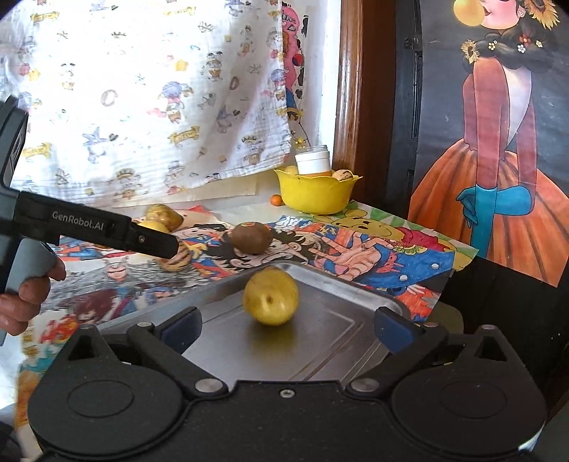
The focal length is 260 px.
### From the metal tray at (338,284), how far is the yellow fruit at (270,297), in millimeters? Return JSON.
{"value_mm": 112}

### In this picture, how far from the camera is the metal tray at (338,284), in millimeters? Return JSON.
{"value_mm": 323}

### Would you say the yellow fruit at (270,297) sits under 400 millimetres away from the camera? Return JSON.
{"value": true}

### How far is pixel (137,148) from me, looking through this camera, in millimeters? Return JSON.
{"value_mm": 412}

